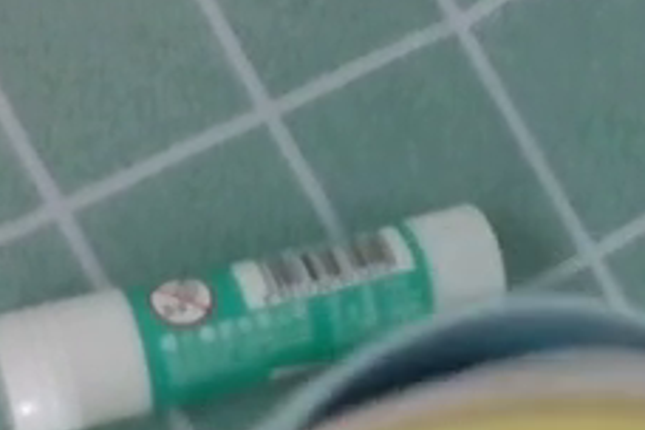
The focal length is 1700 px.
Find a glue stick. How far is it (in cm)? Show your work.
Position in the image: (182, 340)
Opposite edges: (234, 264), (263, 382)
Size in pixels = sqrt((263 - 234)^2 + (382 - 264)^2) = 122 px
Actual size: about 2.0 cm
Depth = focal length * actual size / size in pixels = 1700 * 2.0 / 122 = 27.9 cm
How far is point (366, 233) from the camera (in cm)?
30.1
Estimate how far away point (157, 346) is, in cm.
27.3
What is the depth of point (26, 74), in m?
0.291
